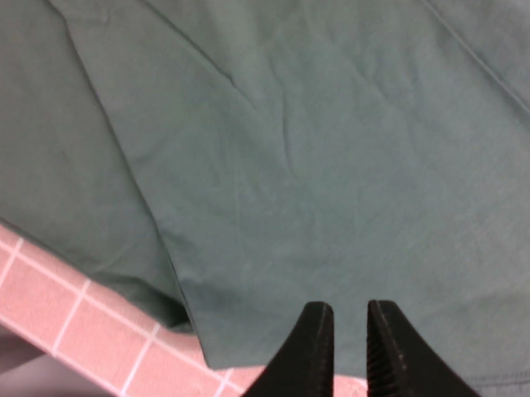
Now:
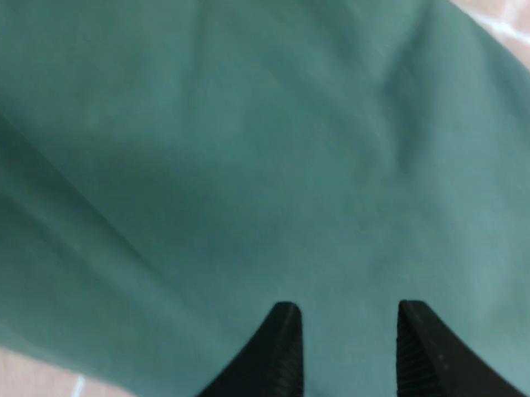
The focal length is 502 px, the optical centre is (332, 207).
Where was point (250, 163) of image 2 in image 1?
out of view
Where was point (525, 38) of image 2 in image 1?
out of view
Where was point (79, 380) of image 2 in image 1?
out of view
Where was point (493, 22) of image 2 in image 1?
out of view
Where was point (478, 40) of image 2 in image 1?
out of view
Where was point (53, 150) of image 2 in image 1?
out of view
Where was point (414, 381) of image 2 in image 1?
on the gripper
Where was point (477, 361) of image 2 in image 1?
on the gripper
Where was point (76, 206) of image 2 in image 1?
out of view
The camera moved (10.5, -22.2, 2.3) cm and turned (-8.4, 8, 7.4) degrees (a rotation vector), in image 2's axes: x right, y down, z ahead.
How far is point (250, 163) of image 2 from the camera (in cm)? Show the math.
Match in image 1: out of view, so can't triangulate
Depth by eye ≈ 19.6 cm
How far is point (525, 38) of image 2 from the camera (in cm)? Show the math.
Match in image 1: out of view, so can't triangulate
Depth by eye ≈ 19.2 cm
